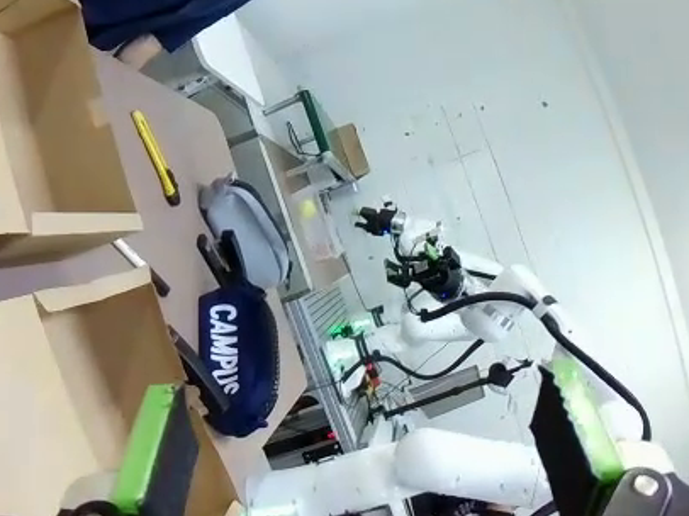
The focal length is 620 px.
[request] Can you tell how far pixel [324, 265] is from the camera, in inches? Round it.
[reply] Somewhere near 92 in.
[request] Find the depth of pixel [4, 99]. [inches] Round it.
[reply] I'd say 20 in.
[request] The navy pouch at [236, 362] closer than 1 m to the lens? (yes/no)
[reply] yes
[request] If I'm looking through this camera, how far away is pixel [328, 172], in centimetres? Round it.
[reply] Approximately 256 cm.
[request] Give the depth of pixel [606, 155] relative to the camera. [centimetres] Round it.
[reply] About 318 cm.
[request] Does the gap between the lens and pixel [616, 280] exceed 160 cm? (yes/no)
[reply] yes
